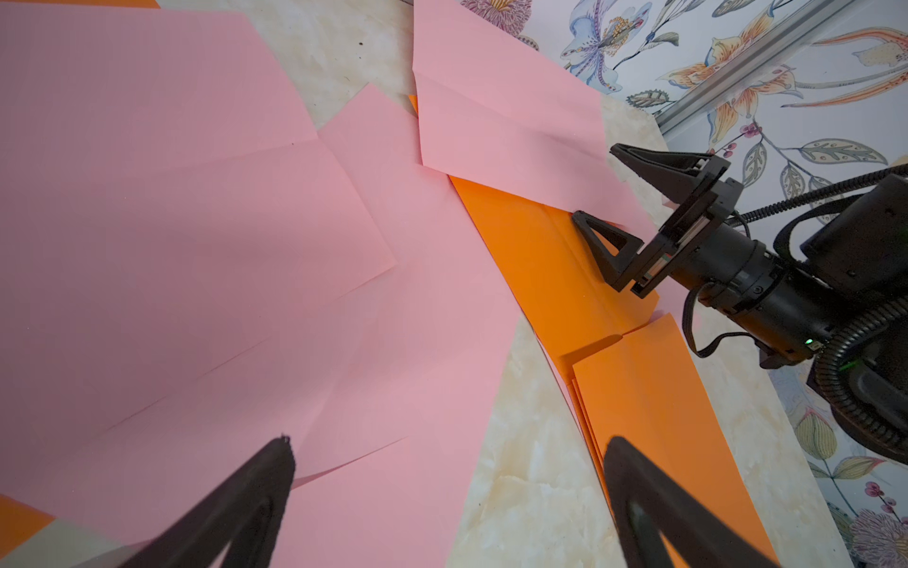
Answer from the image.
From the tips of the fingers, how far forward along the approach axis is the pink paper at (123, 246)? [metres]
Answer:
Approximately 0.08 m.
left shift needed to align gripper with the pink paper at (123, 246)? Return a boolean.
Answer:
true
